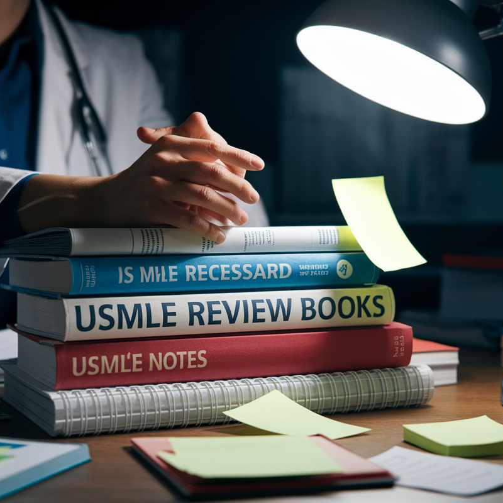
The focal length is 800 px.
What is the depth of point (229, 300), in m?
0.565
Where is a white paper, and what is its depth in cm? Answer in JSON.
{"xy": [446, 471], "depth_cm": 46.0}
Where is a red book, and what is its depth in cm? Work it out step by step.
Location: (212, 357)
Endpoints: (19, 364), (411, 344)
Size in the image = sqrt((411 - 19)^2 + (364 - 344)^2) = 393 px
Physical size ≈ 27.3 cm
Depth = focal length * physical size / size in the image = 800 * 27.3 / 393 = 55.6 cm
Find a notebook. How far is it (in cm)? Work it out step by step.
Location: (204, 398)
Endpoints: (11, 405), (430, 388)
Size in the image = sqrt((430 - 11)^2 + (405 - 388)^2) = 419 px
Physical size ≈ 28.3 cm
Depth = focal length * physical size / size in the image = 800 * 28.3 / 419 = 54.0 cm
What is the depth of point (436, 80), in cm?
66.7
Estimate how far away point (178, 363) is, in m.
0.546
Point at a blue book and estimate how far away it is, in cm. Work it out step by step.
Location: (189, 275)
Endpoints: (9, 281), (379, 271)
Size in the image = sqrt((379 - 9)^2 + (281 - 271)^2) = 370 px
Physical size ≈ 26.2 cm
Depth = focal length * physical size / size in the image = 800 * 26.2 / 370 = 56.6 cm
